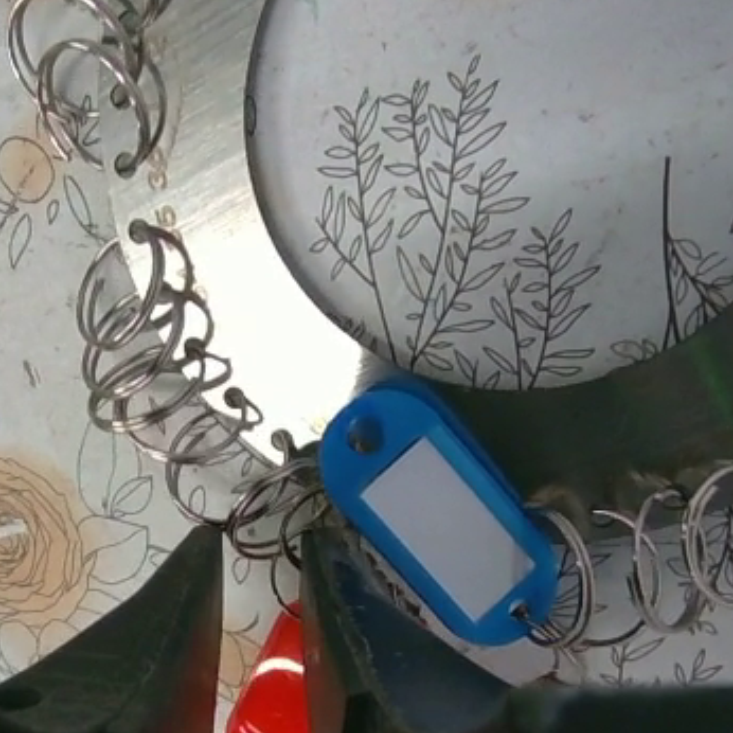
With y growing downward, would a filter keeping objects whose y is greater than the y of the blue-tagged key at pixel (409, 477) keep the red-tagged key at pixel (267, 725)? yes
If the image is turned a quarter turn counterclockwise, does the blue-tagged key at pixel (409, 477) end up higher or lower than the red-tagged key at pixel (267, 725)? higher
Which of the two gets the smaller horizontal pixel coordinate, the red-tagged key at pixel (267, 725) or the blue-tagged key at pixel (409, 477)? the red-tagged key
